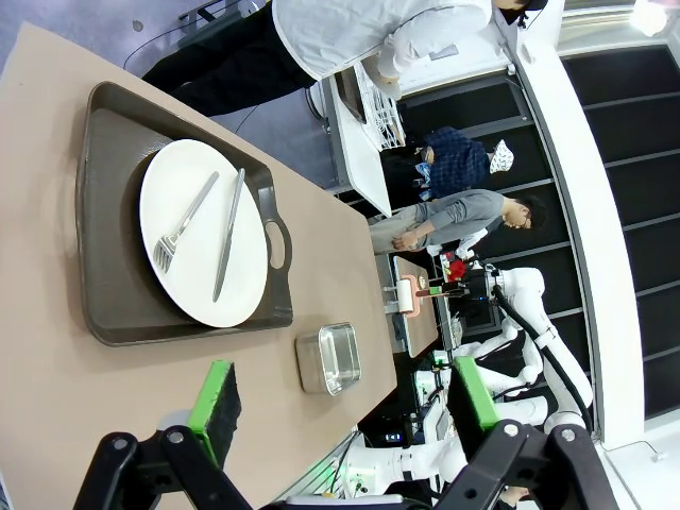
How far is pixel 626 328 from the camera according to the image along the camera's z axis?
3.442 metres

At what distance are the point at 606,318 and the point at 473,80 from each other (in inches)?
138.93

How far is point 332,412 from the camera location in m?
0.747

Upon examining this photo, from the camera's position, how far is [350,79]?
1538 millimetres

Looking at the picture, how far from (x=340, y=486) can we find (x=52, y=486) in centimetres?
93.6

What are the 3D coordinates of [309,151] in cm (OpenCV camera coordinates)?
(-23.7, -87.3, 299.3)

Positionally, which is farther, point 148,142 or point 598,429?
point 598,429

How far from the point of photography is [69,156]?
0.318 metres

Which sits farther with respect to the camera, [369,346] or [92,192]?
[369,346]

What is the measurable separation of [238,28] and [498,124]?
4.422 m

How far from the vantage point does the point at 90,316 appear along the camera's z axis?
11.98 inches

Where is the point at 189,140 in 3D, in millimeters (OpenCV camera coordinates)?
(-201, -161, 475)

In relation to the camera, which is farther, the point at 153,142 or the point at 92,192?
the point at 153,142

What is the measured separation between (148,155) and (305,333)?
0.433 m

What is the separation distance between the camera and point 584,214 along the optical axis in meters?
3.801

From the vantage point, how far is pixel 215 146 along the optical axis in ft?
1.768

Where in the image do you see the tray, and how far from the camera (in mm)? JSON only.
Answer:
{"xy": [106, 213], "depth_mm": 354}

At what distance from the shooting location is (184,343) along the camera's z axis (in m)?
0.430
